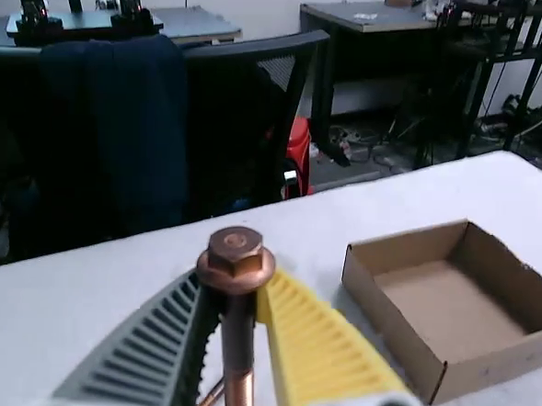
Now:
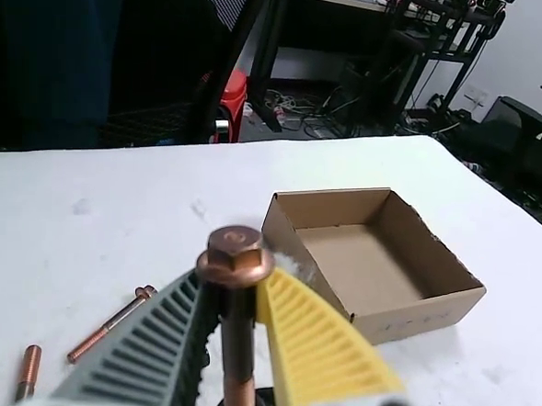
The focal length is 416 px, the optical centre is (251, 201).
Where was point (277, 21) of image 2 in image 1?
[328, 61]
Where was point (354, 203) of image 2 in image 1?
[432, 241]
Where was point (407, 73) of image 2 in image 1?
[473, 81]
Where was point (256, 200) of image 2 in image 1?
[331, 252]
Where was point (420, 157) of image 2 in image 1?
[498, 177]
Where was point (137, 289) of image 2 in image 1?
hidden
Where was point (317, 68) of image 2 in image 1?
[378, 94]
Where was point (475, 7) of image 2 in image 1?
[535, 0]
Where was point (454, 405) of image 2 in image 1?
out of view
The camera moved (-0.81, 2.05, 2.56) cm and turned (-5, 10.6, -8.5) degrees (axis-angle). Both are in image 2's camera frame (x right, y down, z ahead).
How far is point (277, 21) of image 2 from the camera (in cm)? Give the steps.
In image 1: (328, 61)
Lens distortion: small
Corrected for the turn = (328, 61) rotated by (5, -10.6, 8.5) degrees = (274, 30)
Disparity in y = 30 - 21 = 9 px, too small to triangulate
Estimated depth ~ 147.8 cm
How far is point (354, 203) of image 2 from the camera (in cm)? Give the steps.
In image 1: (432, 241)
Lens distortion: small
Corrected for the turn = (432, 241) rotated by (5, -10.6, 8.5) degrees = (341, 222)
Disparity in y = 222 - 203 = 19 px
Pixels from centre = 222 - 201 = 21 px
Depth = (focal length * move down - pixels from centre * move ahead) / disparity = (416 * 2.05 - 21 * 2.56) / 19 = (852.8 - 53.76) / 19 = 799.04 / 19 = 42.1 cm
